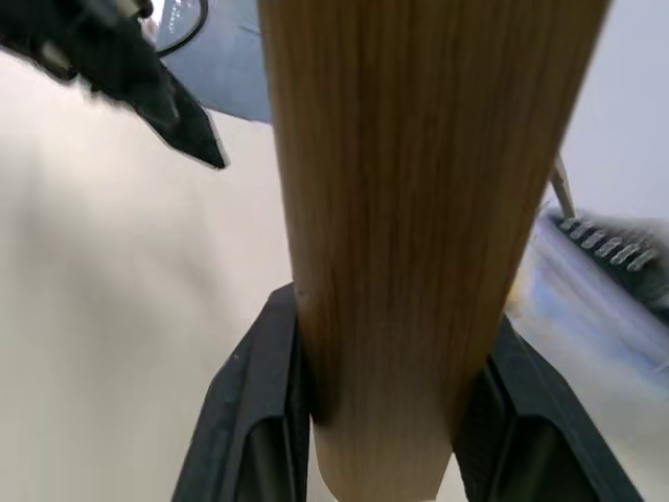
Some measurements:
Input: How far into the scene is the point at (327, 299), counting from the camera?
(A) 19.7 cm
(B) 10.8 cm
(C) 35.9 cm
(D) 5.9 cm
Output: D
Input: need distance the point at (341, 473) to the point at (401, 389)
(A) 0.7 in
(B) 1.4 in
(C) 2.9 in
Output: B
